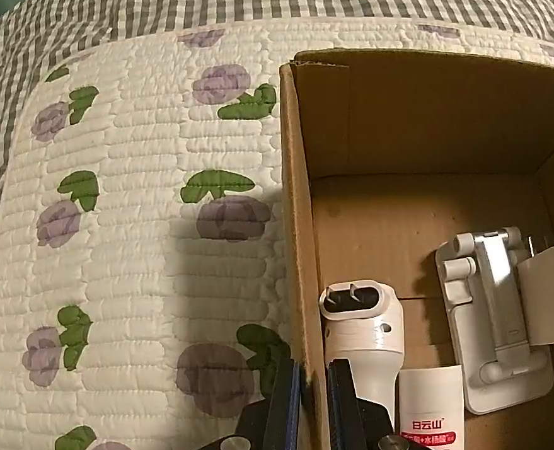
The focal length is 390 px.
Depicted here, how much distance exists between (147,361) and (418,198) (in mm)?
189

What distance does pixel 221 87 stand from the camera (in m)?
0.31

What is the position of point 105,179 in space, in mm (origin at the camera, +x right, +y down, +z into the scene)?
(-132, -38, 276)

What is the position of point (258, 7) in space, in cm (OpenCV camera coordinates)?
(-2.7, -23.1, 36.2)

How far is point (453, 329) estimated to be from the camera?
0.17m

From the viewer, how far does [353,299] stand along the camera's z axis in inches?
6.82

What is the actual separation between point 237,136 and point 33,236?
176 mm

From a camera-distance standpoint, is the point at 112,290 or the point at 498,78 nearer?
the point at 498,78

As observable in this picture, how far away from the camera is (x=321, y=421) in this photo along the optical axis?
99 mm

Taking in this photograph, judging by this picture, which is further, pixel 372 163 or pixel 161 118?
pixel 161 118

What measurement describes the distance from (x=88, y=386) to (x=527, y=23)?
21.03 inches

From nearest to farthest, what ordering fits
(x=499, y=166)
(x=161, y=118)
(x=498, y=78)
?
1. (x=498, y=78)
2. (x=499, y=166)
3. (x=161, y=118)

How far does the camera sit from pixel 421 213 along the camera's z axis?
0.21 meters

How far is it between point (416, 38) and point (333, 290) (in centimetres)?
26.5

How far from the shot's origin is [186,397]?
0.21 m

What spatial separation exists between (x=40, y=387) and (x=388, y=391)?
229 millimetres

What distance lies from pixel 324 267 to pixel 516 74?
13.9 centimetres

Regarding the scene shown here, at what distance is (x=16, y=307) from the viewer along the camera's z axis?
0.765ft

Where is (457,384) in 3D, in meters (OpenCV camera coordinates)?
(0.090, 0.079, 0.166)

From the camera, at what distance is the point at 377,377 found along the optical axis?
16.2 centimetres

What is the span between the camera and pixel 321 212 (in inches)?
8.48

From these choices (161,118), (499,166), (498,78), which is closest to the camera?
(498,78)

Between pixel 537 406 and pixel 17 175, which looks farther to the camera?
pixel 17 175
